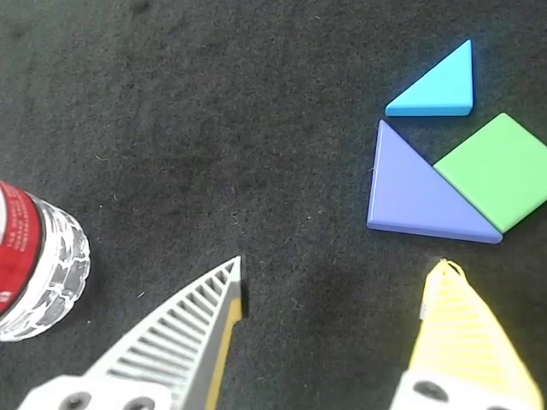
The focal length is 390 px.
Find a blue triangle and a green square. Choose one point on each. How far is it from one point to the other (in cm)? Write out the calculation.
Blue triangle: pixel (443, 93), depth ≈ 16.1 cm
Green square: pixel (497, 168), depth ≈ 14.4 cm
Offset across the image ≈ 3.4 cm
Depth offset = 16.1 − 14.4 = 1.7 cm
Total distance = √(offset across the image² + depth offset²) = √(3.4² + 1.7²) = 3.8 cm
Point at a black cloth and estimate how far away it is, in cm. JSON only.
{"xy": [202, 130], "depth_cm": 19.1}
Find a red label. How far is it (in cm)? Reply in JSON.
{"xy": [20, 218], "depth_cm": 13.6}
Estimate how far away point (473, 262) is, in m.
0.144
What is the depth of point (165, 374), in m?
0.080
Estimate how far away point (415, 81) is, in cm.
17.5
